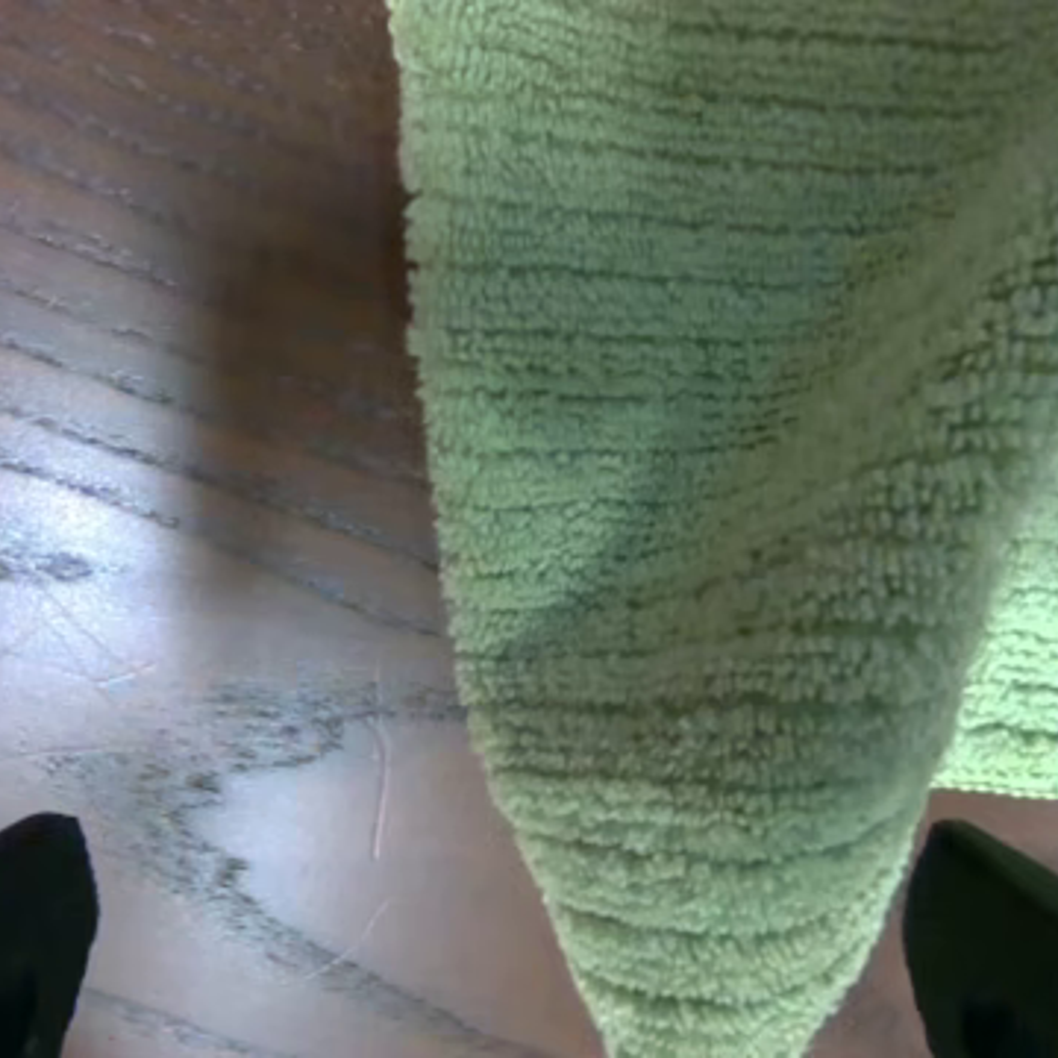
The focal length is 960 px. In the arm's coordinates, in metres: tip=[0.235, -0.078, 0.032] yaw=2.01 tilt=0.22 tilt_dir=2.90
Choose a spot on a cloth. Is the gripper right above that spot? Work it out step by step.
Cloth: pixel (912, 342)
Spot straight below the gripper: (442, 677)
Error right in the picture ~ 0.051 m
Error up in the picture ~ 0.050 m
Picture right, in the arm's axes = (cos(yaw), sin(yaw)) = (cos(2.01), sin(2.01)) = (-0.425, 0.905)
Picture up, in the arm's axes = (-sin(yaw), cos(yaw)) = (-0.905, -0.425)
Move = error right * picture right + error up * picture up = 0.051 * (-0.425, 0.905) + 0.050 * (-0.905, -0.425) = (-0.067, 0.025) m
Goal = tip + move = (0.235, -0.078) + (-0.067, 0.025) = (0.168, -0.053) m
Distance to move = sqrt((-0.067)**2 + 0.025**2) = 0.072 m
Lined up (within 0.02 m)? 0.072 >= 0.02, so no
